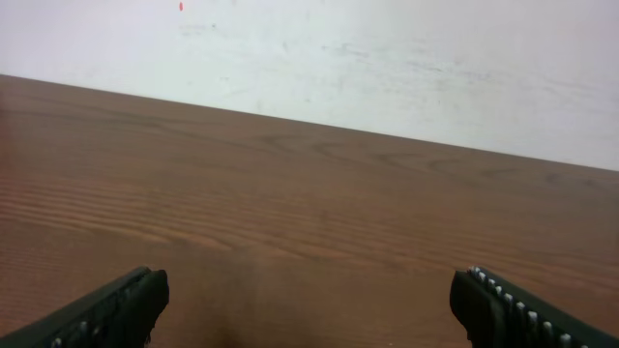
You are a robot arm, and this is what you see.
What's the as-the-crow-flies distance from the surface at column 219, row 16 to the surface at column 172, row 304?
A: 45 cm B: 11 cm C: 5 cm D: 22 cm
A: 45 cm
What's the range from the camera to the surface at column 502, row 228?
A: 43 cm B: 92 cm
A: 43 cm
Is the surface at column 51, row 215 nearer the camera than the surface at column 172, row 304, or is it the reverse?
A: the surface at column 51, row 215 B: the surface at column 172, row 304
B: the surface at column 172, row 304
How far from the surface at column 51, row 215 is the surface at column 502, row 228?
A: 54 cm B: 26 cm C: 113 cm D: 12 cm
A: 54 cm
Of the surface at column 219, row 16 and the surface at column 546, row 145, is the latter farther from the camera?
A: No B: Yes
B: Yes
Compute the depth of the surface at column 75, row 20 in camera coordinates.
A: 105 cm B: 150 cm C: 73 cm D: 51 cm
D: 51 cm
